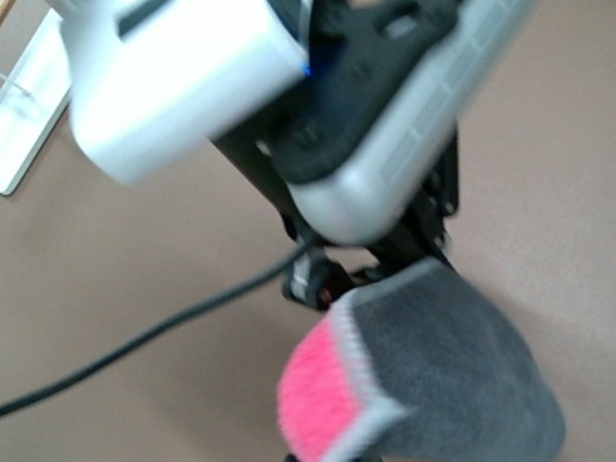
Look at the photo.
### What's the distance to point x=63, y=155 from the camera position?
About 28.0 in.

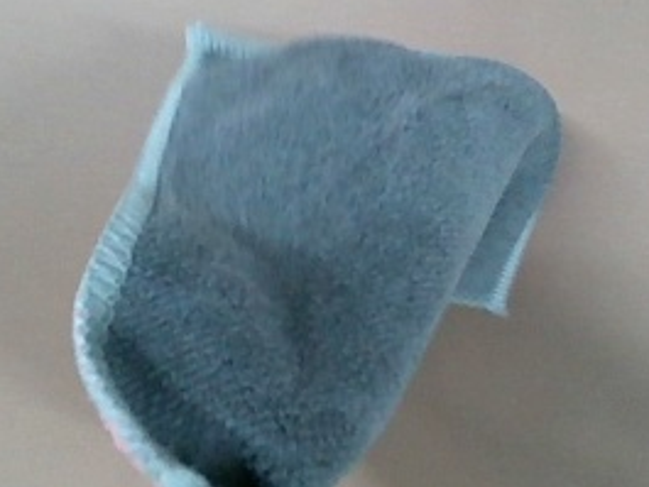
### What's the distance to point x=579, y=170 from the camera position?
About 14.8 in.

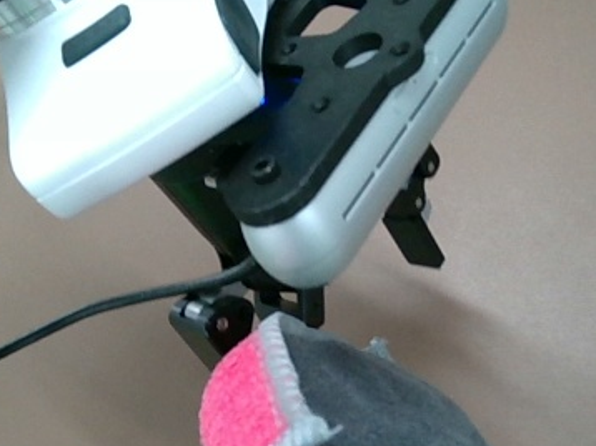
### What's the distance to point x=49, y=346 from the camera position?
About 22.1 in.

